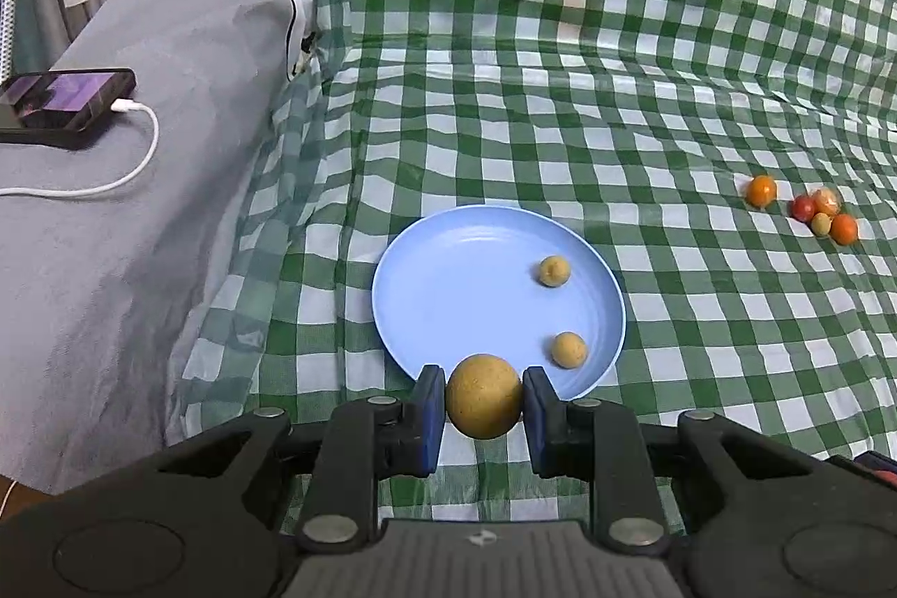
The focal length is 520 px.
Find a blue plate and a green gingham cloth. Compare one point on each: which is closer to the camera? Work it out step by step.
Blue plate: pixel (456, 288), depth ≈ 41.7 cm
Green gingham cloth: pixel (596, 8), depth ≈ 66.2 cm
Compare the depths: 41.7 < 66.2
Closer to the camera: blue plate
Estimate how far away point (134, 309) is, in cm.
26.6
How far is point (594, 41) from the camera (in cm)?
69.7
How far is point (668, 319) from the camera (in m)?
0.428
